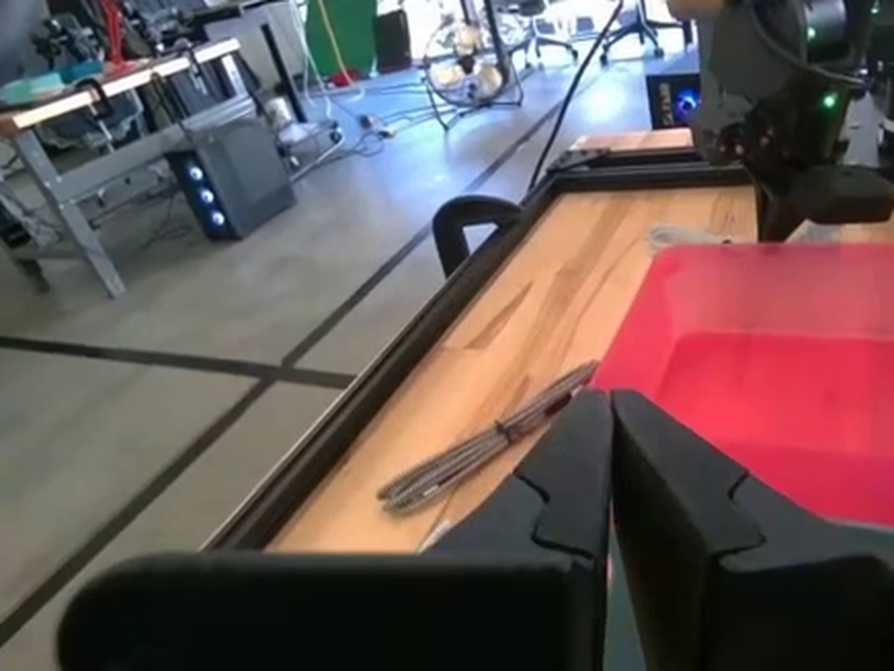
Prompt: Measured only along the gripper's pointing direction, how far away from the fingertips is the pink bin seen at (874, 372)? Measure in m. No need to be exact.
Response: 0.28

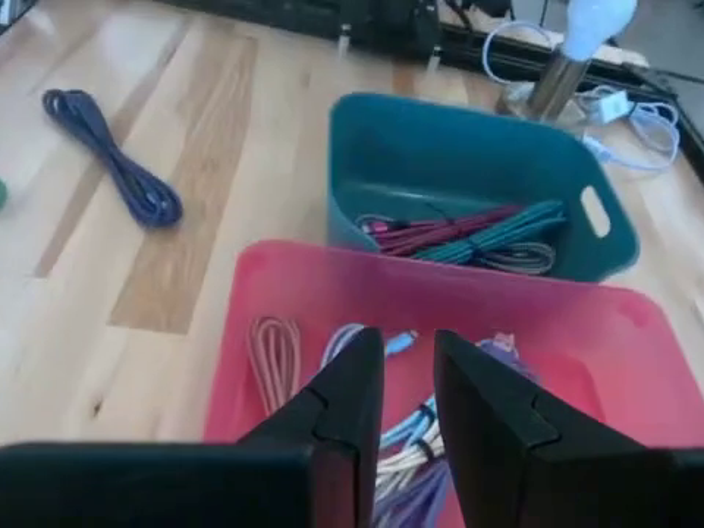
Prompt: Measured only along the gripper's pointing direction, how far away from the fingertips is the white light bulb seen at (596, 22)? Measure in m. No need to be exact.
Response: 0.38

